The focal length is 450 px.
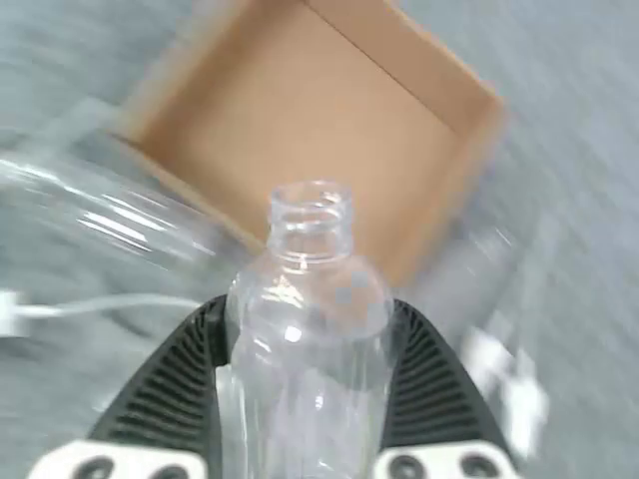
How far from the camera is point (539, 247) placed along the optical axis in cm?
39.0

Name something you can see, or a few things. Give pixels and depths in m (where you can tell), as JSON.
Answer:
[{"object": "uncapped bottle", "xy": [310, 234]}, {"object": "cardboard box", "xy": [300, 110], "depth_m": 0.357}]

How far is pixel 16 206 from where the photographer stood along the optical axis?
10.98 inches

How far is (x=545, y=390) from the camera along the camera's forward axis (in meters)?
0.342

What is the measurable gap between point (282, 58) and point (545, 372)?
12.52 inches

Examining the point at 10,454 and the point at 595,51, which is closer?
the point at 10,454

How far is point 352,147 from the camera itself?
0.364 m

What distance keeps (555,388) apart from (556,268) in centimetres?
9.9

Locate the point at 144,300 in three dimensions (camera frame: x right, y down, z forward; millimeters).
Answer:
(-119, 39, 291)

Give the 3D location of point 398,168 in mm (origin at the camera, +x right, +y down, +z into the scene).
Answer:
(58, -59, 368)

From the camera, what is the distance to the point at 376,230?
1.172 ft

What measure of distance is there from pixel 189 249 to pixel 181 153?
0.250 feet

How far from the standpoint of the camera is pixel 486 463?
0.078 meters

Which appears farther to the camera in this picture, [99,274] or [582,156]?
[582,156]

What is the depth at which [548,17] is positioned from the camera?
46.0 cm

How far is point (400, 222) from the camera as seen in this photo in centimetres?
36.1

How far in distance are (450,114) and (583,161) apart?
0.153m
